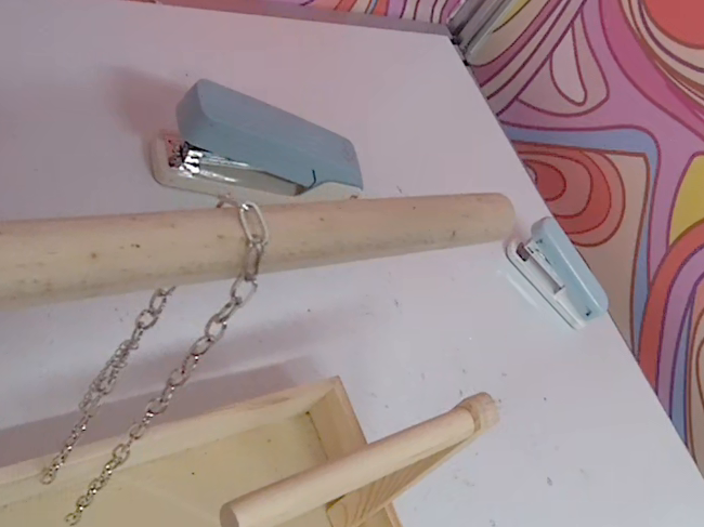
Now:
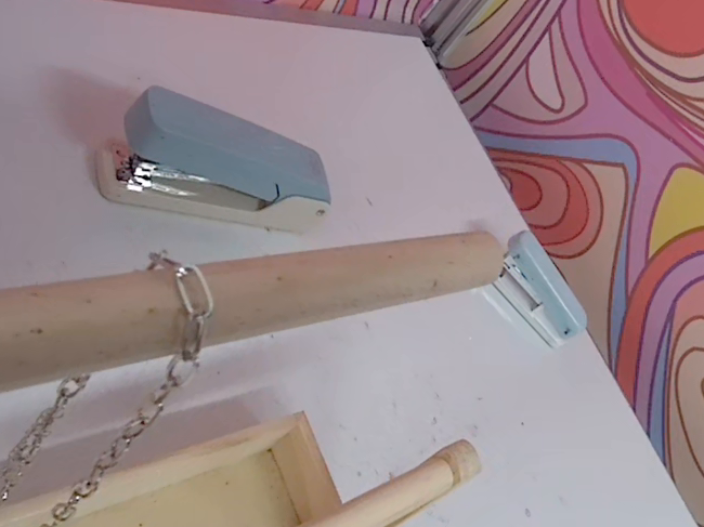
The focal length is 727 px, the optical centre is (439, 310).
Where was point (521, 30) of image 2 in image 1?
[545, 27]
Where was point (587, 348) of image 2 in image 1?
[609, 331]
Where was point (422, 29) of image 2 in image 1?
[450, 28]
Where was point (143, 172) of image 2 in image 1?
[192, 159]
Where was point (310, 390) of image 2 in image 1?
[344, 359]
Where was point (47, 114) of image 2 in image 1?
[106, 107]
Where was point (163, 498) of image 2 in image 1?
[212, 450]
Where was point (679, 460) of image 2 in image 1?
[701, 441]
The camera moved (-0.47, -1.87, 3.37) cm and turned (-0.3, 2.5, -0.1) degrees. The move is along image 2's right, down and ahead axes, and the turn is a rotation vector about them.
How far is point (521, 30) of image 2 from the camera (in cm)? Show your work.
Match in image 1: (545, 27)
Lens distortion: small, but non-square pixels can throw off triangulation
Estimated depth ≈ 80.1 cm
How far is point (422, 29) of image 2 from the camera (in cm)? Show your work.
Match in image 1: (450, 28)
Lens distortion: small, but non-square pixels can throw off triangulation
Estimated depth ≈ 84.8 cm
